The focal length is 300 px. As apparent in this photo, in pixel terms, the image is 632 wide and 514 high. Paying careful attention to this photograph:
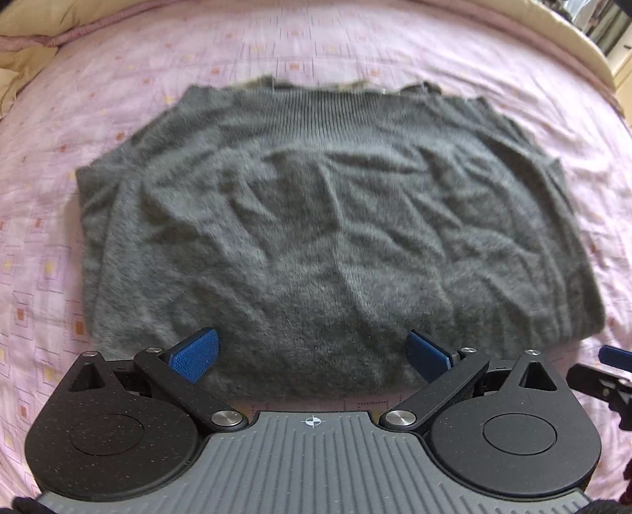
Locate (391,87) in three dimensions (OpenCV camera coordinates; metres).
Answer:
(0.074, -0.167, 0.237)

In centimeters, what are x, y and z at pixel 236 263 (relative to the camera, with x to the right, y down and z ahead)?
(-4.5, -0.1, 16.6)

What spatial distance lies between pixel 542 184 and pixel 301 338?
249mm

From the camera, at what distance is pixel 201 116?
199 millimetres

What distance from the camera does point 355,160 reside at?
192 mm

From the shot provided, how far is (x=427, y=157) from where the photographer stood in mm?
202

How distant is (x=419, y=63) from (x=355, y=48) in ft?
0.243

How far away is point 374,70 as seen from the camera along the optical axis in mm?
245

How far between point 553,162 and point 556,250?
0.117 meters

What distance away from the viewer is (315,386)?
5.85 inches

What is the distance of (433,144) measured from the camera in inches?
8.20

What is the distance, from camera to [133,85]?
22.7 cm

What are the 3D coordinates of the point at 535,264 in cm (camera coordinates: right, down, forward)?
(17.2, 0.0, 18.1)

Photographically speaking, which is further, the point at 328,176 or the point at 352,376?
the point at 328,176

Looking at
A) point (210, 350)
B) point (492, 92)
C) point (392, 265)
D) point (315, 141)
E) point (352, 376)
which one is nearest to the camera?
point (210, 350)

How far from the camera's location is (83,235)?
0.563 ft

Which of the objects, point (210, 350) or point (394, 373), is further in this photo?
point (394, 373)

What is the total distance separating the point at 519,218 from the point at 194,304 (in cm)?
24.4

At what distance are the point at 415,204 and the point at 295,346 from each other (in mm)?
120

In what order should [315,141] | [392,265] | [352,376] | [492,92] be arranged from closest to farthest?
[352,376] < [392,265] < [315,141] < [492,92]

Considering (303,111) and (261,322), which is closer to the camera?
(261,322)

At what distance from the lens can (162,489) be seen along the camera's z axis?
38 mm

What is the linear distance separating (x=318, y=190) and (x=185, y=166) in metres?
0.095
